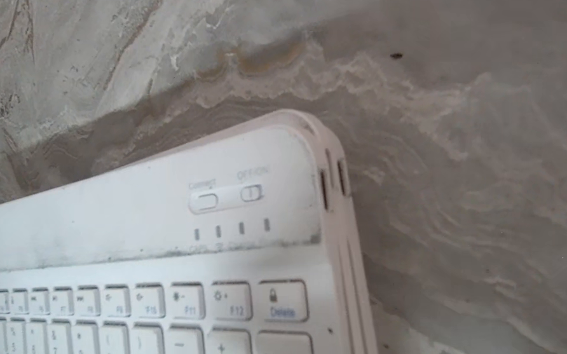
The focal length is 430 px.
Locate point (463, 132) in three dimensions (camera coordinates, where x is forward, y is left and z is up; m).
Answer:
(0.122, -0.049, 0.011)

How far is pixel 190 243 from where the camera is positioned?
12.7cm

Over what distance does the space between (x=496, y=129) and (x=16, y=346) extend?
20.8 cm

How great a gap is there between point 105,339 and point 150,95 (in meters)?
0.10

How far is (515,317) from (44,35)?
0.26m

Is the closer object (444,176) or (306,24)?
(444,176)

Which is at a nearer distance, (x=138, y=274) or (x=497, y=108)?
(x=497, y=108)

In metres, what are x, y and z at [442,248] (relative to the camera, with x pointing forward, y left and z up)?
(0.123, -0.045, -0.019)

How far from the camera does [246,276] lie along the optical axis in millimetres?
116

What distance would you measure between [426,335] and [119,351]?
0.336 feet

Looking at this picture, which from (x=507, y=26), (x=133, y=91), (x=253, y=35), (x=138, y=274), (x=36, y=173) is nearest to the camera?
(x=507, y=26)

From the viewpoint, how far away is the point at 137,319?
0.14 meters

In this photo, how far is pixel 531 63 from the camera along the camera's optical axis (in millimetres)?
114

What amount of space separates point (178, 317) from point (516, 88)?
0.11m

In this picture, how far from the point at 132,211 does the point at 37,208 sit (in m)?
0.06

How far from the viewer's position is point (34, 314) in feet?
0.58

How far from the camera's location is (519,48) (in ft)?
0.38

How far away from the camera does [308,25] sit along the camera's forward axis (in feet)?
0.49

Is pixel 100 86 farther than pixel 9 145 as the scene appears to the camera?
No

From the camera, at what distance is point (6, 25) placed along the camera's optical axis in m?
0.27

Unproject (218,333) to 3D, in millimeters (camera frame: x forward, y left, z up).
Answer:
(120, 19, -42)

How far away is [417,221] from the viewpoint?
0.417ft

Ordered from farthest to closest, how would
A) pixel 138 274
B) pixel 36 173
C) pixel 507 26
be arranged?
pixel 36 173
pixel 138 274
pixel 507 26
